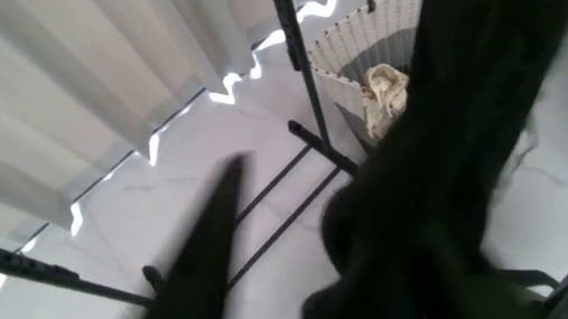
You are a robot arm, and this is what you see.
What's the as-the-crow-flies distance from pixel (47,9) to pixel (86,236)? Use metres.

0.79 m.

Is the gap between the camera and pixel (376,84) smaller than 1.7 m?

Yep.

closer to camera: pixel (219,1) or pixel (47,9)?

Pixel (47,9).

